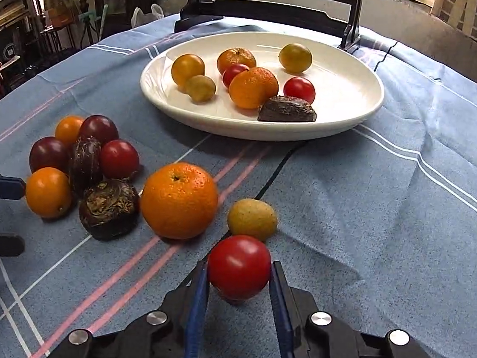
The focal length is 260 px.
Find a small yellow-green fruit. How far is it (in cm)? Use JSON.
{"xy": [252, 219], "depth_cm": 14.1}
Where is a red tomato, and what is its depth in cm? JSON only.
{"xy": [239, 266], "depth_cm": 10.9}
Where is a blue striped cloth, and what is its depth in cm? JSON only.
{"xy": [430, 254], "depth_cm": 14.3}
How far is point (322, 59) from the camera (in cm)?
29.9
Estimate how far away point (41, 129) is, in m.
0.231
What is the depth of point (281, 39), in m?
0.320
